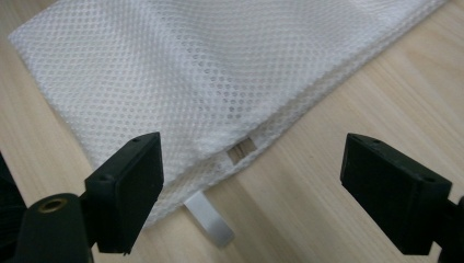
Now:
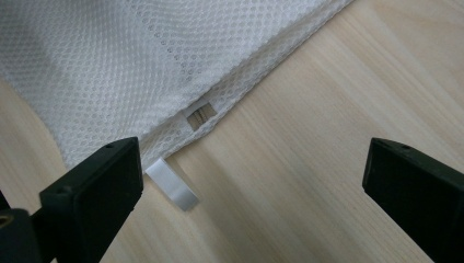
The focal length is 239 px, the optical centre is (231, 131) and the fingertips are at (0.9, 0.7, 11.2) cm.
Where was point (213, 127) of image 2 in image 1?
[252, 162]
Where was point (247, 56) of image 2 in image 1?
[293, 97]
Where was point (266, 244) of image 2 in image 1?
out of view
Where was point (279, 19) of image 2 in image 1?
[324, 63]
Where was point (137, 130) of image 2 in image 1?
[181, 163]
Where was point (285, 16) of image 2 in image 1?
[329, 61]
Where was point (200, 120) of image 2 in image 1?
[240, 154]
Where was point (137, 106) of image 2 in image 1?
[181, 138]
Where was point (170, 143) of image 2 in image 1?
[210, 176]
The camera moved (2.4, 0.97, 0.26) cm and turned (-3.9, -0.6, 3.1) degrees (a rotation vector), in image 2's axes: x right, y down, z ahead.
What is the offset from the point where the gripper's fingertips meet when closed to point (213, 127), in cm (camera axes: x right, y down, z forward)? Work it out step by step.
Same point in image 1: (252, 162)
Lens distortion: small
Corrected for the turn = (252, 162) rotated by (3.9, 0.6, -3.1) degrees = (256, 144)
Parallax in x = 256 - 213 = 43 px
Pixels from centre = 256 - 231 = 25 px
Depth = (focal length × move right - pixels from centre × move ahead) / parallax = (239 × 2.4 - 25 × 0.26) / 43 = (573.6 - 6.5) / 43 = 567.1 / 43 = 13.2 cm
Right of the camera = (x - centre x) × depth / focal length = (213 - 231) × 13.2 / 239 = -1.0 cm
Down from the camera = (y - centre y) × depth / focal length = (127 - 131) × 13.2 / 239 = -0.2 cm
From the fingertips = (right, down, depth) - fingertips = (-1.0, -0.2, 13.2) - (0.9, 0.7, 11.2) = (-1.9, -0.9, 2.0) cm
Would the fingertips close on that exact spot? no
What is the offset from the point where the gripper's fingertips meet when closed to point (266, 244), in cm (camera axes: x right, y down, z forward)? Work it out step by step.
Same point in image 1: out of view, so can't triangulate
Depth ≈ 12.4 cm
Right of the camera = (x - centre x) × depth / focal length = (266 - 231) × 12.4 / 239 = 1.8 cm
Down from the camera = (y - centre y) × depth / focal length = (244 - 131) × 12.4 / 239 = 5.9 cm
From the fingertips = (right, down, depth) - fingertips = (1.8, 5.9, 12.4) - (0.9, 0.7, 11.2) = (0.9, 5.2, 1.2) cm
Would the fingertips close on that exact spot? no
